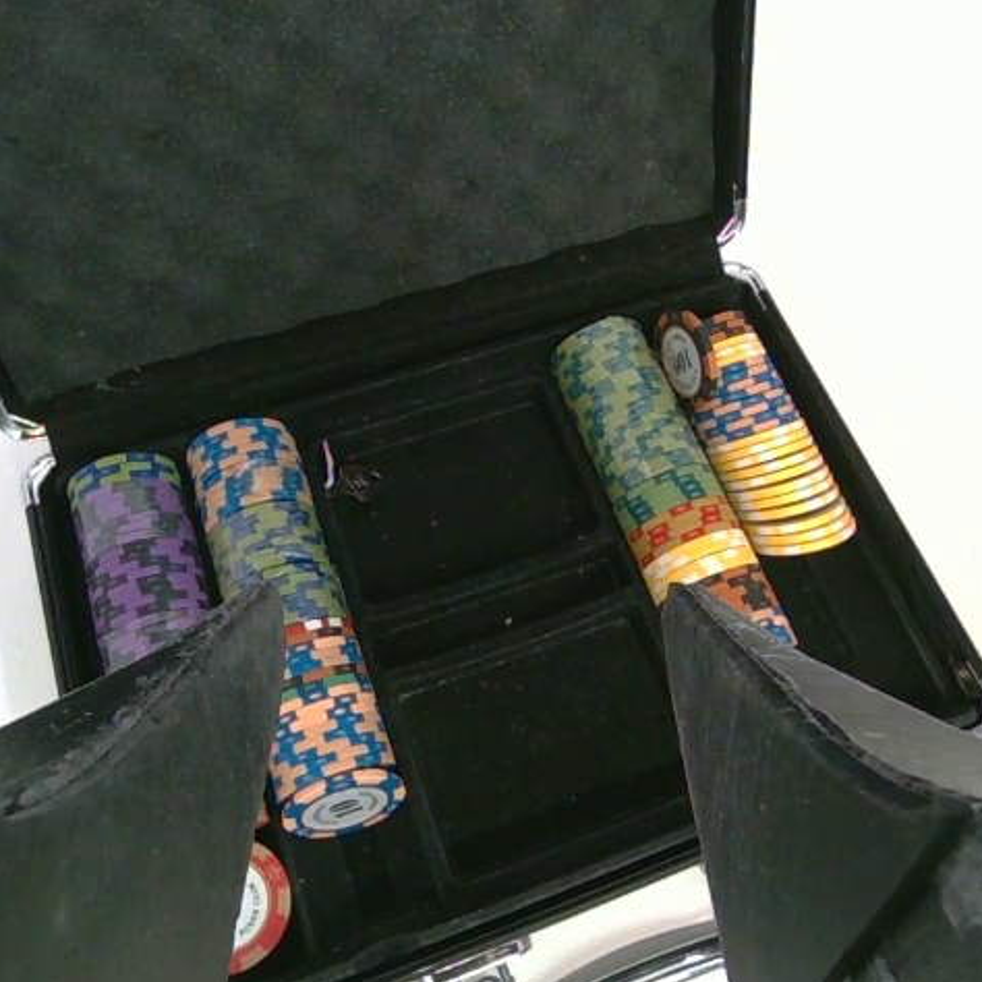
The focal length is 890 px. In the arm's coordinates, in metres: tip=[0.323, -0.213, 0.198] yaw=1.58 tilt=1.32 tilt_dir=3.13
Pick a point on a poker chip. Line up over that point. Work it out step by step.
Poker chip: at (773, 475)
Where the gripper would land: (449, 766)
Gap right in the image ≈ 0.117 m
Gap up in the image ≈ 0.098 m
Image right, in the arm's axes = (cos(yaw), sin(yaw)) = (cos(1.58), sin(1.58)) = (-0.009, 1.000)
Image up, in the arm's axes = (-sin(yaw), cos(yaw)) = (-1.000, -0.009)
Move = gap right * image right + gap up * image up = 0.117 * (-0.009, 1.000) + 0.098 * (-1.000, -0.009) = (-0.099, 0.116) m
Goal = tip + move = (0.323, -0.213) + (-0.099, 0.116) = (0.224, -0.097) m
Length of the move = sqrt((-0.099)^2 + 0.116^2) = 0.153 m
Lined up before the move (within 0.02 m)? 0.153 >= 0.02, so no
